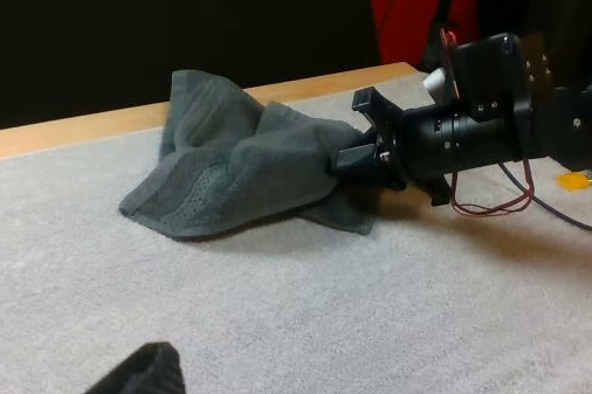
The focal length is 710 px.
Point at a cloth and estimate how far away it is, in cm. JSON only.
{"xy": [242, 163], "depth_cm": 65.7}
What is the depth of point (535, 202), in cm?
77.8
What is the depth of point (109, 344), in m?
0.526
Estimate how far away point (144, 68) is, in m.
1.038
